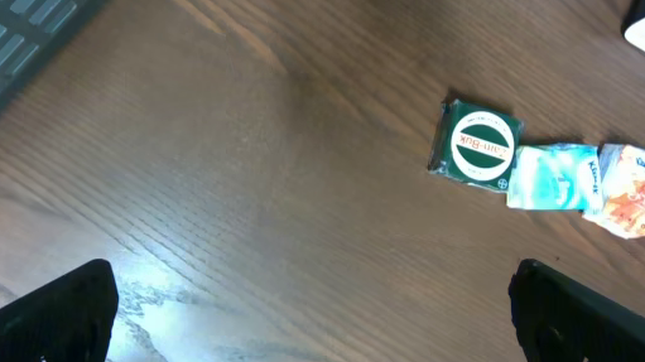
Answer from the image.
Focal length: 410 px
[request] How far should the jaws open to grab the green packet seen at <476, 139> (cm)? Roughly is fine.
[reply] ~7 cm
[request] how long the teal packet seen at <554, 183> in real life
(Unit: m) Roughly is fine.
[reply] ~0.08 m
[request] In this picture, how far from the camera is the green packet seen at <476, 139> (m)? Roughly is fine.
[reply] ~0.33 m
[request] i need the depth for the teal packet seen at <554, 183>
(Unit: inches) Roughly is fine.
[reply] ~13 in
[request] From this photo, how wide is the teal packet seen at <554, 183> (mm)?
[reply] ~53 mm
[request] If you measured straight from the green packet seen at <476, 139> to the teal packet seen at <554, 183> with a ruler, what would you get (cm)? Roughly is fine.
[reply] ~7 cm
